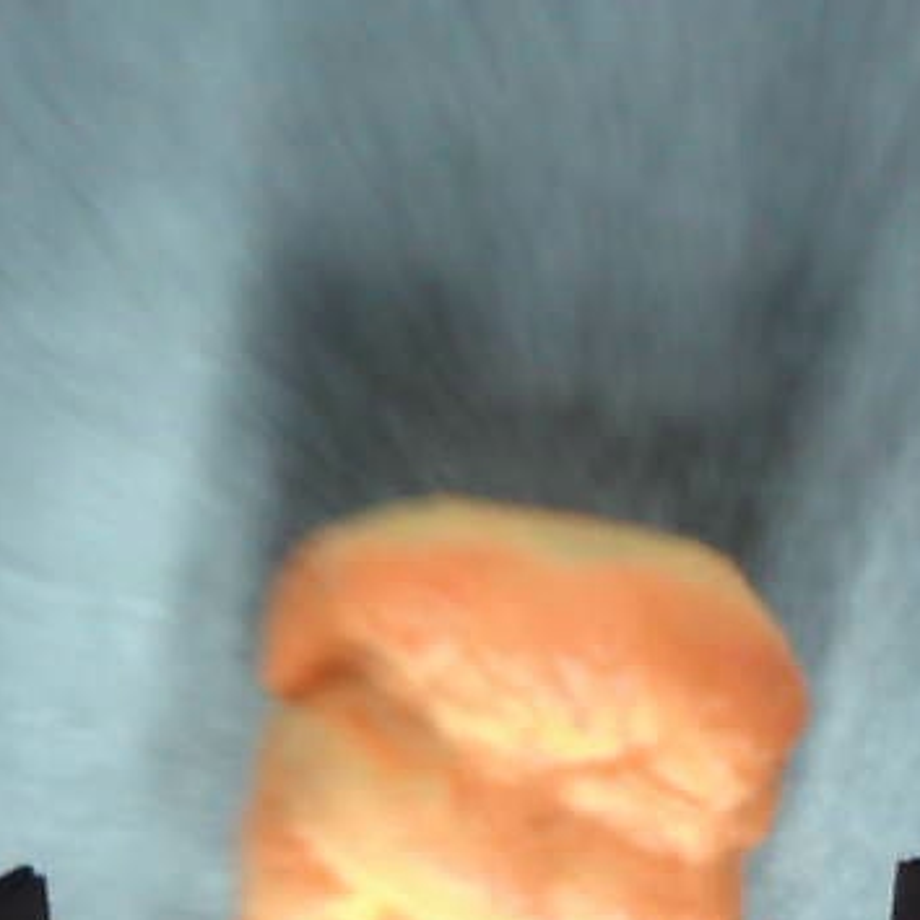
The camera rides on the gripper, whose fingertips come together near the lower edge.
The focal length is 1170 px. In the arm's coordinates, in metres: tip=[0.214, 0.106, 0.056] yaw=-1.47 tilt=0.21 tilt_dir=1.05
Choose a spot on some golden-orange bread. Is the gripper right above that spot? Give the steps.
Golden-orange bread: pixel (502, 861)
Going straight down, the gripper lands at: (479, 901)
Offset right in the image ≈ 0.001 m
Offset up in the image ≈ 0.005 m
Image right, in the arm's axes = (cos(yaw), sin(yaw)) = (cos(-1.47), sin(-1.47)) = (0.101, -0.995)
Image up, in the arm's axes = (-sin(yaw), cos(yaw)) = (0.995, 0.101)
Move = offset right × image right + offset up × image up = 0.001 × (0.101, -0.995) + 0.005 × (0.995, 0.101) = (0.005, 0.000) m
Goal = tip + move = (0.214, 0.106) + (0.005, 0.000) = (0.219, 0.106) m
Length of the move = √(0.005² + 0.000²) = 0.005 m
Lined up (within 0.02 m)? 0.005 < 0.02, so yes
